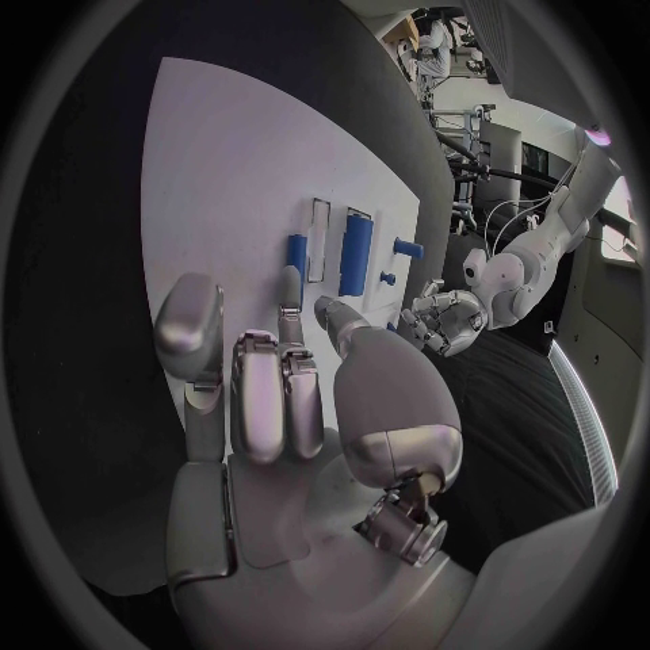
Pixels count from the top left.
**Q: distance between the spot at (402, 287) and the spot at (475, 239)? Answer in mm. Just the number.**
1149

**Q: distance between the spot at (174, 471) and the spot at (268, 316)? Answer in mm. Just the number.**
153

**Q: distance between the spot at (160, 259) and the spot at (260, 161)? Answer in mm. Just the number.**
81

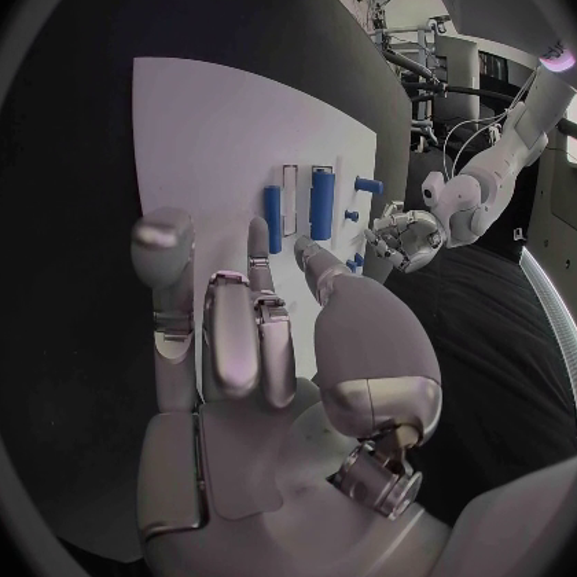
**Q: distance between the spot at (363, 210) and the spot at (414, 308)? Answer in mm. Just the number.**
1054

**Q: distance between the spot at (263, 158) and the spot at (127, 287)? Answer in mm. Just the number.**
135

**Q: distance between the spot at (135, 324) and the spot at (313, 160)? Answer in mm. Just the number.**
214

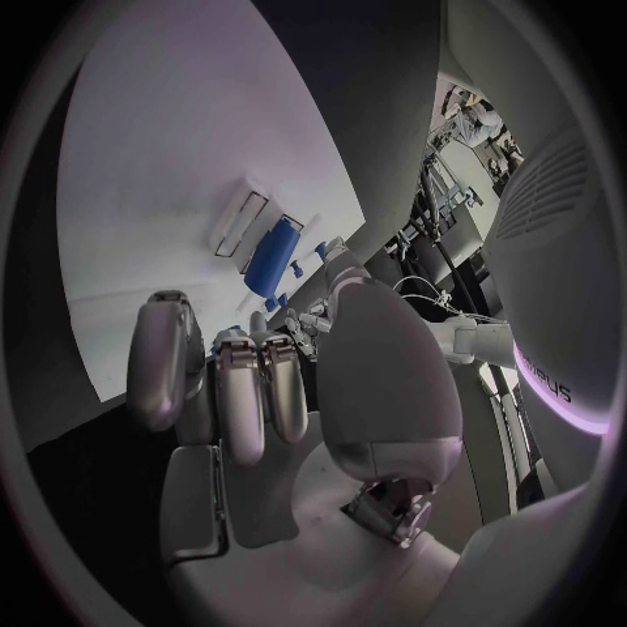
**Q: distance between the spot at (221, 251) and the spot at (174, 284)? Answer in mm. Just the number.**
55

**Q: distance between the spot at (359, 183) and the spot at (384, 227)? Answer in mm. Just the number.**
315

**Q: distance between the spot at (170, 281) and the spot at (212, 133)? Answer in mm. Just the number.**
108

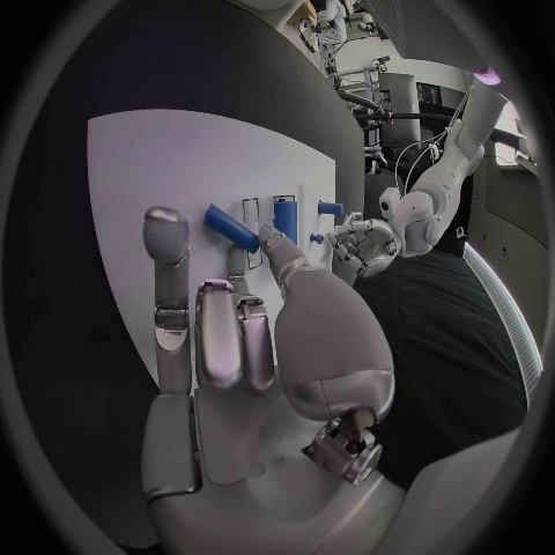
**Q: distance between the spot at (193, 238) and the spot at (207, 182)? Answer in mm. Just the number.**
39

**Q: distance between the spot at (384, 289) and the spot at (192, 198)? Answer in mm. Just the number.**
1524

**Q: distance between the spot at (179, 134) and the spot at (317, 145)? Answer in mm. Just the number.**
235

